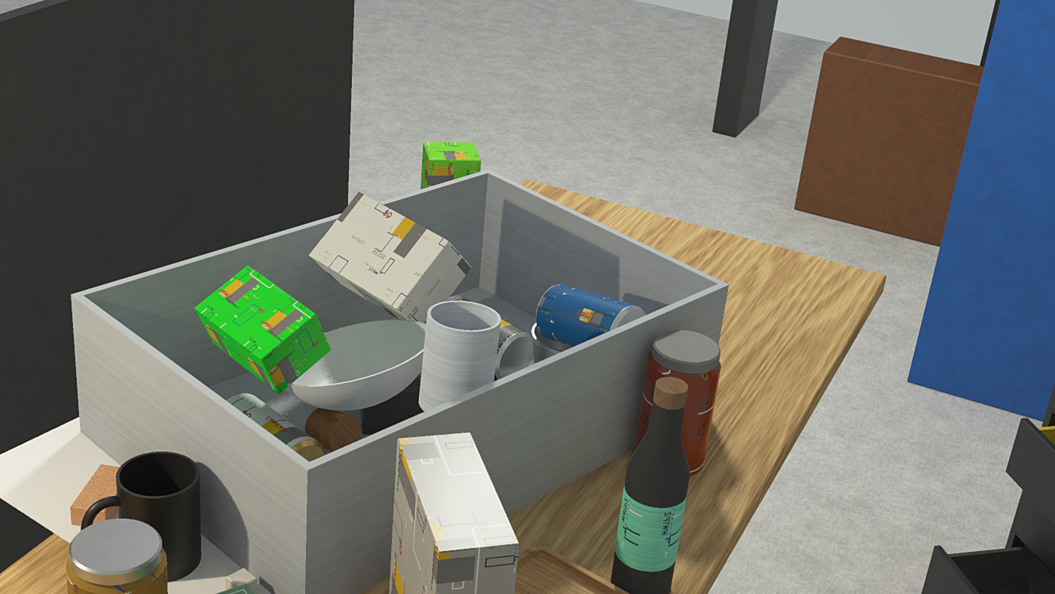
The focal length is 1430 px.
Using depth, how far is the mug seen at (160, 510) from the box seen at (263, 329) (metres)? Just the number.
Answer:
0.23
Using depth, how far is the surface at (330, 209) from the jar seen at (117, 559) (metres)? Just the number.
Answer:
1.27
Using depth, how far is the surface at (646, 41) from the bowl seen at (362, 360) (metres)? Just the number.
Answer:
4.21
Using depth, how far is the surface at (767, 333) from the surface at (521, 252) (metres)? Just the number.
Answer:
0.35
Using depth, how far is the surface at (326, 298) from the surface at (53, 215) (metres)? Just the number.
Answer:
0.37
Camera-to-jar seen at (117, 559) range (metres)? Just the number.
Answer:
1.23
please estimate depth for the mug seen at (160, 510)
Use metres. Just the number.
Answer:
1.32
